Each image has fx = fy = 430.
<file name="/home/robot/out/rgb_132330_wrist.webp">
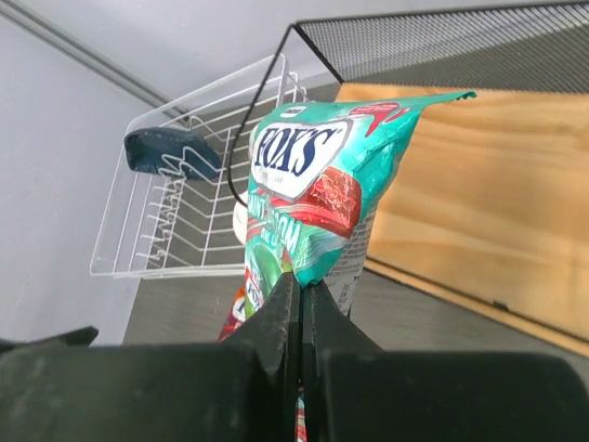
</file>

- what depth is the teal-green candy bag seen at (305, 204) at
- Roughly 125 millimeters
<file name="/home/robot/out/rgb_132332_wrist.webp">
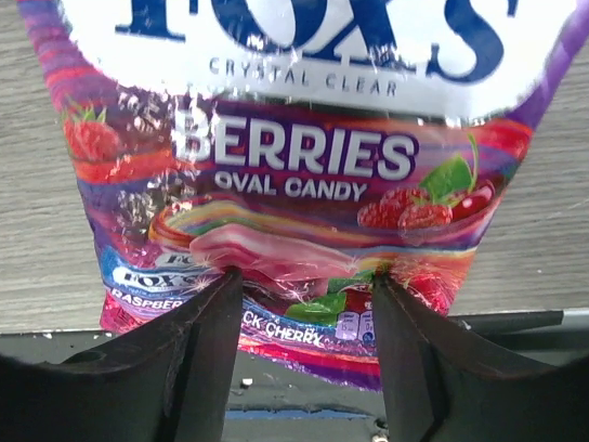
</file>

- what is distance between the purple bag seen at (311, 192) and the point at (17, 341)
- Roughly 178 millimeters
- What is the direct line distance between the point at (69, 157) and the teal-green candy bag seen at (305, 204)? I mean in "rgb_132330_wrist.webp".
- Roughly 819 millimeters
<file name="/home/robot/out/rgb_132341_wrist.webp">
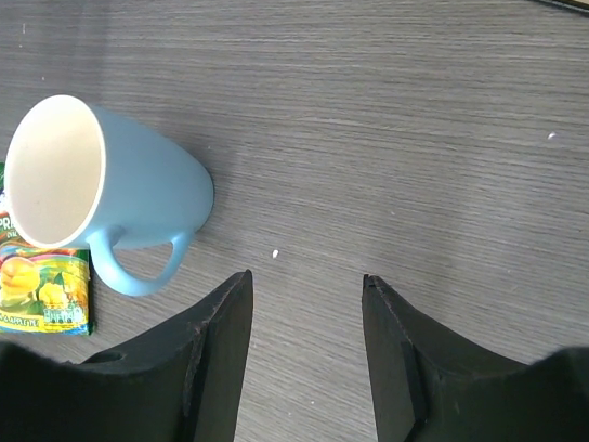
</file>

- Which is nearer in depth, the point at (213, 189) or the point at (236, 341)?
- The point at (236, 341)
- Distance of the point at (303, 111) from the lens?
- Roughly 279 millimeters
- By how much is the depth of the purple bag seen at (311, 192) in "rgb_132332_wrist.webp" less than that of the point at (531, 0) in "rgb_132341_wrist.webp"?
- 116 millimeters
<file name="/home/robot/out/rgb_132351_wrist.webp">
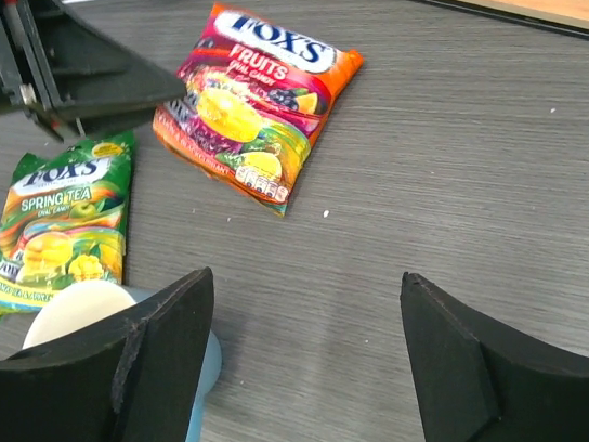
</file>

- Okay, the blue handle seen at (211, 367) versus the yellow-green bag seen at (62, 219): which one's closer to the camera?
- The blue handle
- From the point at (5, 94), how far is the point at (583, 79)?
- Roughly 379 millimeters
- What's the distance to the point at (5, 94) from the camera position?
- Roughly 274 millimeters
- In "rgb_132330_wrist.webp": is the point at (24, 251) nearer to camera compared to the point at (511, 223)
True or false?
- False
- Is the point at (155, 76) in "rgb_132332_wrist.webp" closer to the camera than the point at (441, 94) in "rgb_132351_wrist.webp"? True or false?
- True
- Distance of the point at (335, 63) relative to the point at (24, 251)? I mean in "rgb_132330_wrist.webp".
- Roughly 652 millimeters
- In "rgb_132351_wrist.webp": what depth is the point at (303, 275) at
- Roughly 305 millimeters
